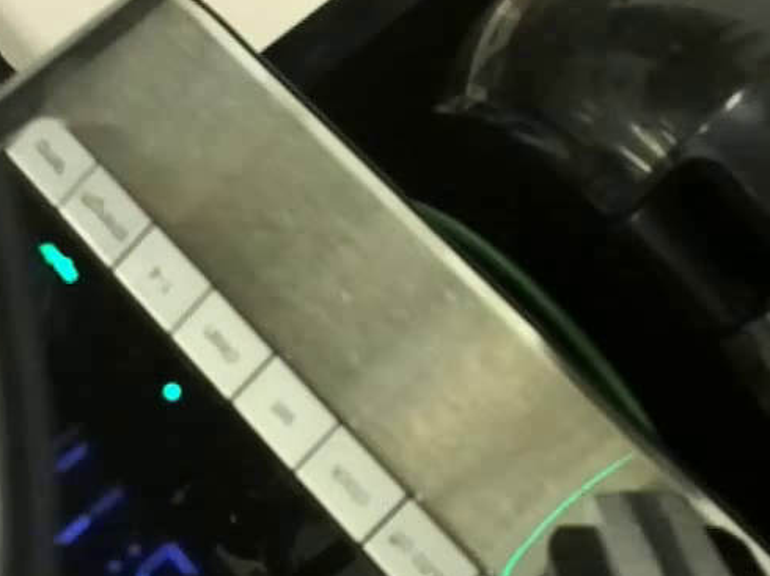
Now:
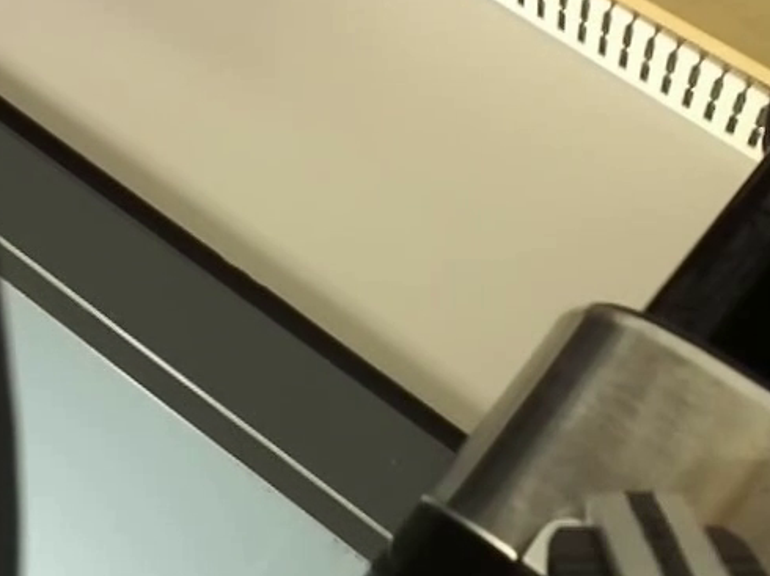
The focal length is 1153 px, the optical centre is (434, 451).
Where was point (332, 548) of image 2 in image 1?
hidden
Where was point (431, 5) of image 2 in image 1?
out of view
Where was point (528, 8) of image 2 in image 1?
out of view
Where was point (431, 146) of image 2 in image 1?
out of view
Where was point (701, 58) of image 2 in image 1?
out of view
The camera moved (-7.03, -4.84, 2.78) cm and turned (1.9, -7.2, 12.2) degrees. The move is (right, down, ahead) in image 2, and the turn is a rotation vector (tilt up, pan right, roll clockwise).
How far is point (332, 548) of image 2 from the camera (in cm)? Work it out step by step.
In image 1: hidden, so can't triangulate
Depth ~ 57.1 cm
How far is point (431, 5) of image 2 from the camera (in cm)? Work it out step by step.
In image 1: out of view, so can't triangulate
Depth ~ 56.7 cm
